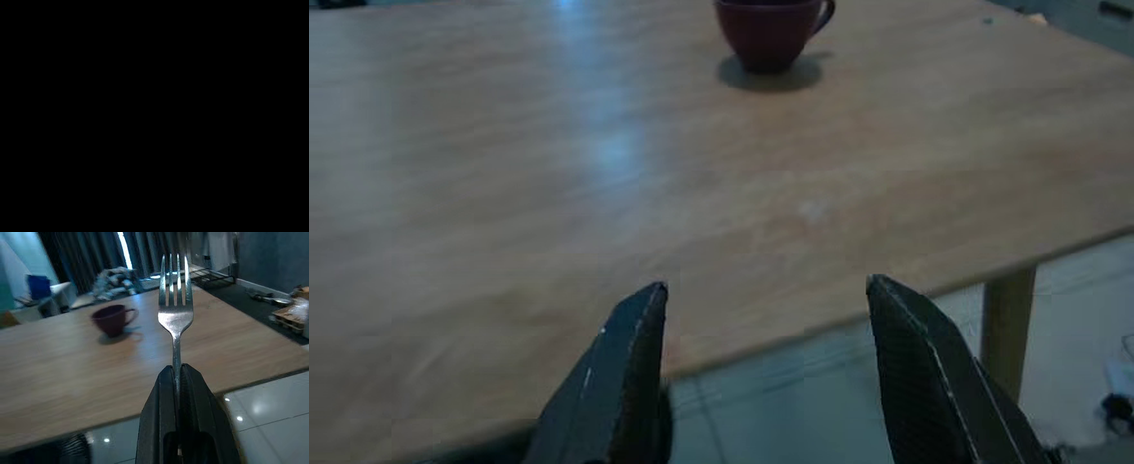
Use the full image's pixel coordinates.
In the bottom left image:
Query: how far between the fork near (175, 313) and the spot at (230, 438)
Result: 8.4 cm
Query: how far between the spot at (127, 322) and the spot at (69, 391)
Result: 25.6 cm
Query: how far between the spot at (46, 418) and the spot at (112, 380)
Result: 11.5 cm
